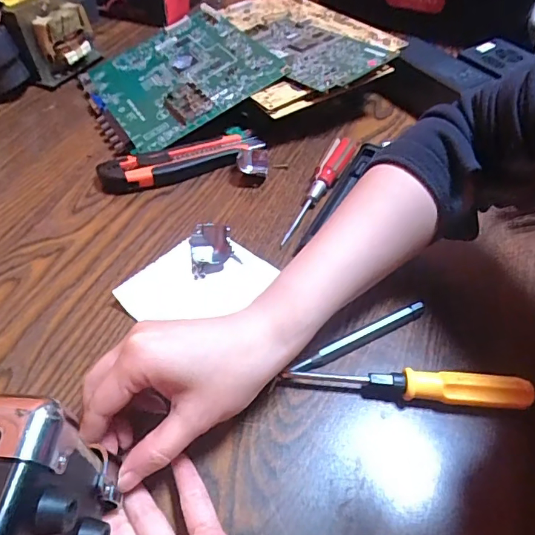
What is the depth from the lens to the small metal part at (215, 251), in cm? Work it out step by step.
Edges: (200, 224), (217, 272)
Real size across the view ≈ 4.2 cm
Size in the image = √((217 - 200)² + (272 - 224)²) = 51 px
Focal length ≈ 470 px
Distance from the camera = focal length × real size / size in the image = 470 × 4.2 / 51 = 38.7 cm
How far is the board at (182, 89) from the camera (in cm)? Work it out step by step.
Edges: (106, 121), (252, 39)
Real size across the view ≈ 19.2 cm
Size in the image = √((252 - 106)² + (121 - 39)²) = 167 px
Distance from the camera = focal length × real size / size in the image = 470 × 19.2 / 167 = 54.0 cm
